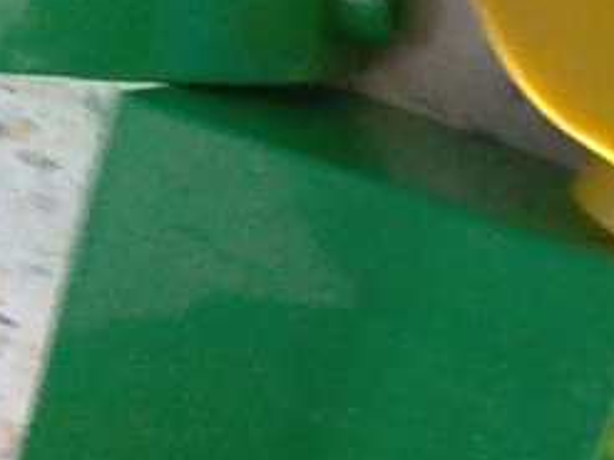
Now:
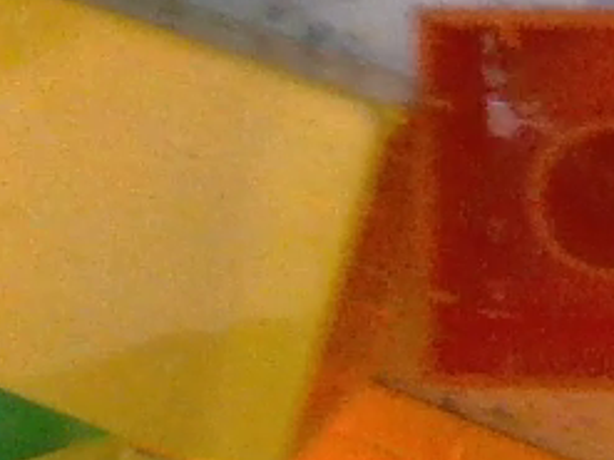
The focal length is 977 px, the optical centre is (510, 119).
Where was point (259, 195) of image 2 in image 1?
out of view
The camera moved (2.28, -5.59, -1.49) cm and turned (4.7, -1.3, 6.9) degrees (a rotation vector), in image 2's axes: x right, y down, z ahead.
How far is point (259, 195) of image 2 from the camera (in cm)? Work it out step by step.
Match in image 1: out of view, so can't triangulate
Depth by eye ≈ 7.3 cm
